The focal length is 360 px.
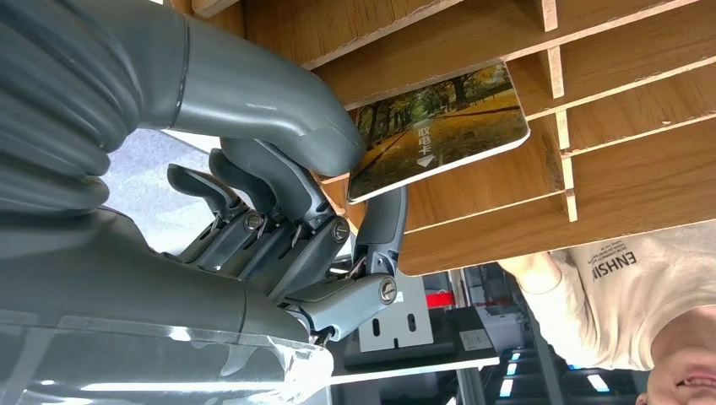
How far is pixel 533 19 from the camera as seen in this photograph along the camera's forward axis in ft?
0.36

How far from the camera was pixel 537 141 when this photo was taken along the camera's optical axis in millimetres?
165

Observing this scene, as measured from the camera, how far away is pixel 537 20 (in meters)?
0.11

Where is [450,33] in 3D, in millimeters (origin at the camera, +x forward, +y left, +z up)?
(122, -32, 59)

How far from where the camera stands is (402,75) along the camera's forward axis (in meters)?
0.12

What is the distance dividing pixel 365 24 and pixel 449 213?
93mm

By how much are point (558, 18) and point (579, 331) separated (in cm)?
65.5

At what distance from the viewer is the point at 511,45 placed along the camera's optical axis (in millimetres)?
111

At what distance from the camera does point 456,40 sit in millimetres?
120

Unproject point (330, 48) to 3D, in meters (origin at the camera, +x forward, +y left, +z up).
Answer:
(0.118, 0.008, 0.052)

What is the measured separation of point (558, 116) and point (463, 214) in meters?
0.06

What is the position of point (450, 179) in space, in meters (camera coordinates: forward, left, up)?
(0.178, -0.046, 0.014)

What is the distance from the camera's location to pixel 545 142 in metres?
0.16

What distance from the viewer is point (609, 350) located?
615mm

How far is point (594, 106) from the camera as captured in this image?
0.14m

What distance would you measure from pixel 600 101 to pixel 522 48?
4.9 centimetres

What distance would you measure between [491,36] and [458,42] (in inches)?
0.41
